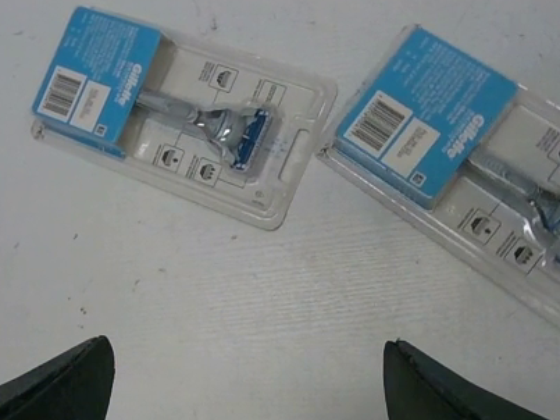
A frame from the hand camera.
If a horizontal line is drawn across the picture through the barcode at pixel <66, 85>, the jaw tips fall below it.
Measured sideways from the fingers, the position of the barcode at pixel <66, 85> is 13 cm left.
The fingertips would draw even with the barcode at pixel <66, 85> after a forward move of 25 cm.
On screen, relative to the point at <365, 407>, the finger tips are higher.
